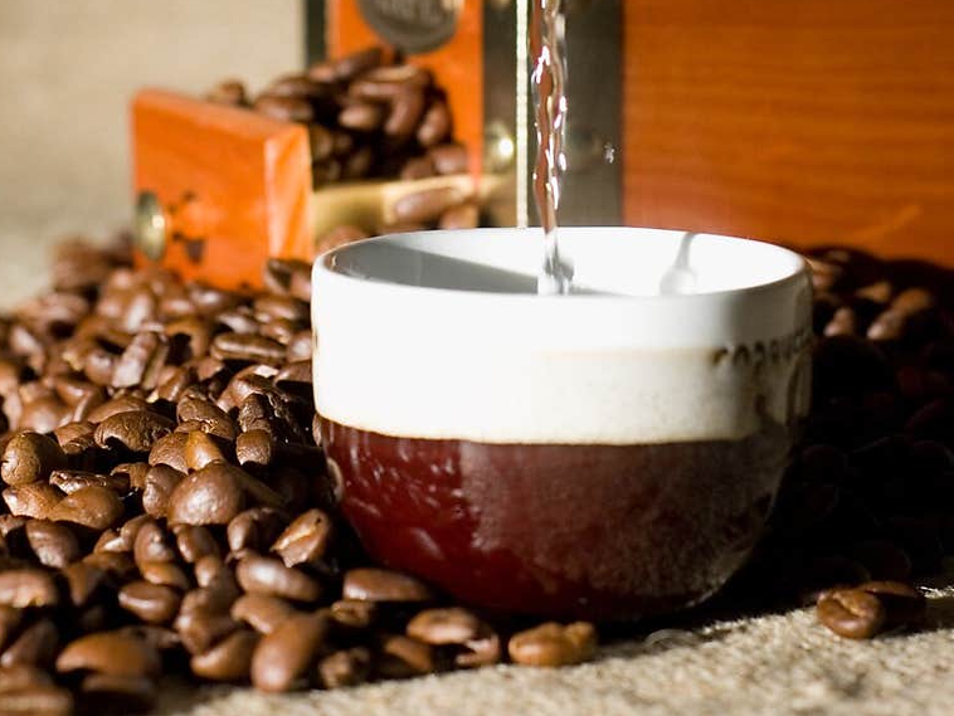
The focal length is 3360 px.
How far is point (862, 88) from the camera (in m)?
0.68
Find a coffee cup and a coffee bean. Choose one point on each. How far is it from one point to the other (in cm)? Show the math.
Coffee cup: at (561, 412), depth ~ 48.1 cm
Coffee bean: at (10, 704), depth ~ 46.9 cm
Offset across the image ~ 8.7 cm
Depth offset = 48.1 - 46.9 = 1.2 cm
Total distance = sqrt(offset across the image**2 + depth offset**2) = sqrt(8.7**2 + 1.2**2) = 8.8 cm
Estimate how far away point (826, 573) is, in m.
0.53
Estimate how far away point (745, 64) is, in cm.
67.3
